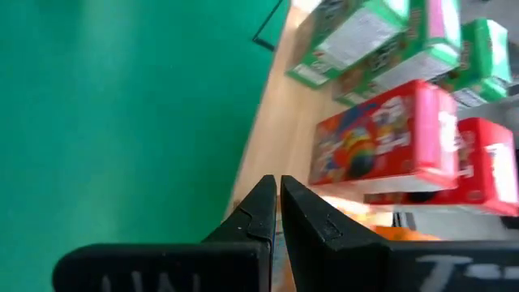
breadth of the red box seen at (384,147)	7.9cm
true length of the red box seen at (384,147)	12.6cm
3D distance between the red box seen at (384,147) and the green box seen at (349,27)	9.9cm
